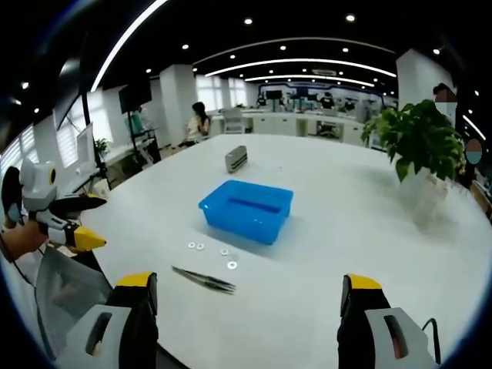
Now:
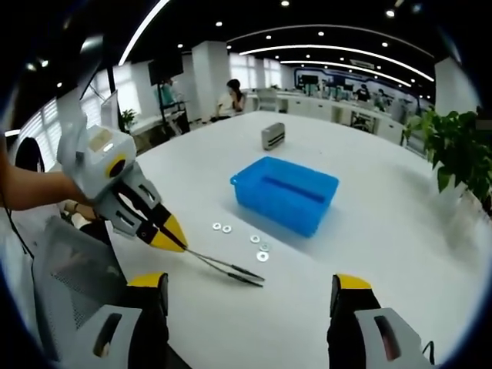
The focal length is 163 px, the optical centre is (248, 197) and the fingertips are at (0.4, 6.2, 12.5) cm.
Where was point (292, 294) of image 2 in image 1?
[261, 294]
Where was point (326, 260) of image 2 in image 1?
[288, 262]
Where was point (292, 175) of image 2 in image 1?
[253, 193]
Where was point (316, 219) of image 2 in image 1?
[275, 229]
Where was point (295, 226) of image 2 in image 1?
[258, 237]
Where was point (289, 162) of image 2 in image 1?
[249, 183]
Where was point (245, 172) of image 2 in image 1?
[211, 196]
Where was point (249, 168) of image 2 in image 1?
[214, 192]
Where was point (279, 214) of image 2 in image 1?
[243, 229]
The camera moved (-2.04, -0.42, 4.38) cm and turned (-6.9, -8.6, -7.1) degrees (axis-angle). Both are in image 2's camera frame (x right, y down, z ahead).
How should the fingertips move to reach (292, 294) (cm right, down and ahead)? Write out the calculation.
Match in image 1: (261, 294)
Lens distortion: too large to triangulate
Depth by eye ≈ 17.2 cm
Right of the camera ≈ 5.6 cm
Down from the camera ≈ 12.1 cm
Offset = (right, down, depth) - fingertips = (5.6, 12.1, 17.2) - (0.4, 6.2, 12.5) = (5.2, 5.9, 4.7) cm
Would the fingertips close on that exact spot? no
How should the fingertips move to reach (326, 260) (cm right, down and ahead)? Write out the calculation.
Match in image 1: (288, 262)
Lens distortion: too large to triangulate
Depth by eye ≈ 20.3 cm
Right of the camera ≈ 11.2 cm
Down from the camera ≈ 9.1 cm
Offset = (right, down, depth) - fingertips = (11.2, 9.1, 20.3) - (0.4, 6.2, 12.5) = (10.8, 2.9, 7.8) cm
Would the fingertips close on that exact spot? no
